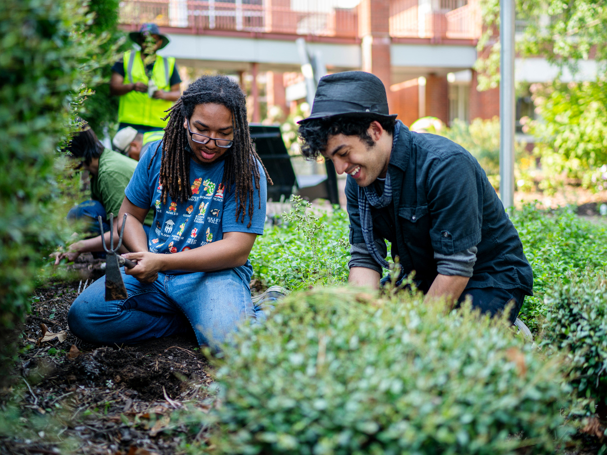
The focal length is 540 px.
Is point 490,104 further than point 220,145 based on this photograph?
Yes

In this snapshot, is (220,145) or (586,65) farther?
(586,65)

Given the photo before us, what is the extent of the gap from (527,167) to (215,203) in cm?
1099

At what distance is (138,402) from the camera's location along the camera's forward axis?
7.82ft

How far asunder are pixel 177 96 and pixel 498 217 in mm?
3584

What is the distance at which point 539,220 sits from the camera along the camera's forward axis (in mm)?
5283

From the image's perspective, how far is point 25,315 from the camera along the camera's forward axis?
2773mm

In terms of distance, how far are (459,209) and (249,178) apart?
4.02 ft

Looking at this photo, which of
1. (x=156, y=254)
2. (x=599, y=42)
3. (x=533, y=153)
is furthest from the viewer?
(x=533, y=153)

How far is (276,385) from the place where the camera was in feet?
4.74

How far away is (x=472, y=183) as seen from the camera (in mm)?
2449

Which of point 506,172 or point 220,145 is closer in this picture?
point 220,145

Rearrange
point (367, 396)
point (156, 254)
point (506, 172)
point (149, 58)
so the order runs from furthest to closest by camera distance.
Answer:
point (506, 172)
point (149, 58)
point (156, 254)
point (367, 396)

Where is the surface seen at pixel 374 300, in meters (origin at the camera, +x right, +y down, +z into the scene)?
(0.25, 0.26, 1.88)

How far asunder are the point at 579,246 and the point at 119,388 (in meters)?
4.10

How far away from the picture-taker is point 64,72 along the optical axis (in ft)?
5.79

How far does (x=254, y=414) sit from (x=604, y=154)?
11256 mm

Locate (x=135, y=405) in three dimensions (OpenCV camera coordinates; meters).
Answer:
(-0.73, 0.78, 2.34)

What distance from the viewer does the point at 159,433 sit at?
2101mm

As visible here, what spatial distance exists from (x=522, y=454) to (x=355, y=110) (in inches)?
58.8

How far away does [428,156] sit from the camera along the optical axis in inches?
99.6

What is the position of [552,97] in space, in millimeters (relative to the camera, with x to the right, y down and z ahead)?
(5393, -2824, 11622)

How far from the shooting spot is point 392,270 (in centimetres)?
249
